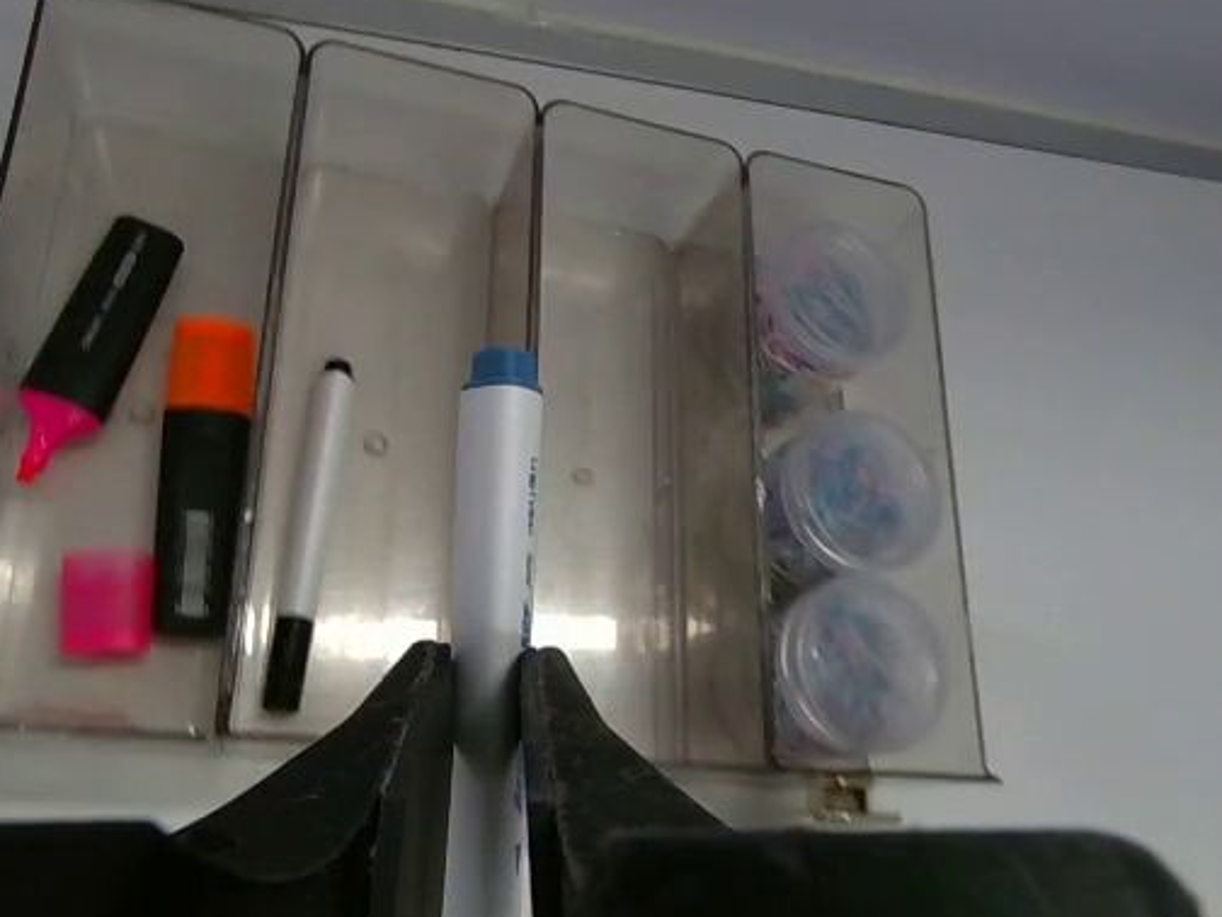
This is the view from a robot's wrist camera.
Question: The pink highlighter at (69, 389) less wide than 5.3cm? (Y/N)
Answer: Y

